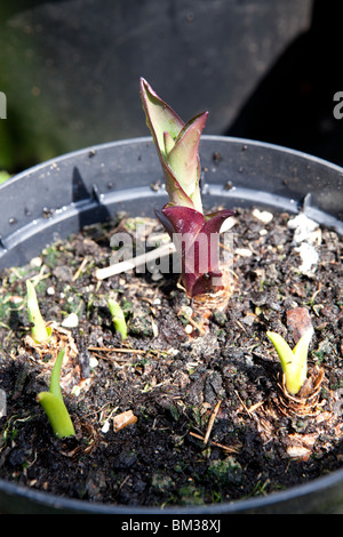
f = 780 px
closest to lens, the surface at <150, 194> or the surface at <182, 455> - the surface at <182, 455>
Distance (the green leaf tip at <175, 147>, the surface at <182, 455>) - 12.6 cm
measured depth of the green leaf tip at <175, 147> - 31.5 cm
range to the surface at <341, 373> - 34.0 cm
